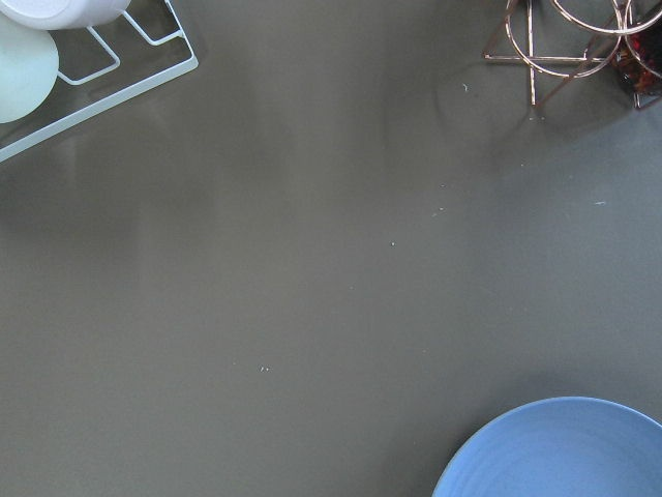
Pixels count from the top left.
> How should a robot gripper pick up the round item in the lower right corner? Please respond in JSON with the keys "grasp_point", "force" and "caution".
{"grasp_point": "the exposed rim", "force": "gentle but firm", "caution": "keep it level and avoid knocking the rim, as the material may be breakable"}
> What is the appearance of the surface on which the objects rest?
The objects rest on a smooth, plain, dark grey surface.
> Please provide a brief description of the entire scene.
The photograph looks down on a mostly bare surface, with objects visible only near its corners. A white rack holding pale, rounded dishware is at the upper left, a shiny copper-coloured wire stand is at the upper right, and a blue round dish is at the lower right. A few tiny light specks are scattered across the open area between them.
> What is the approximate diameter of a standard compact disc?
Approximately 12 centimetres.
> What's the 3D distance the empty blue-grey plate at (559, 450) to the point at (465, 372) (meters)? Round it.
0.09 m
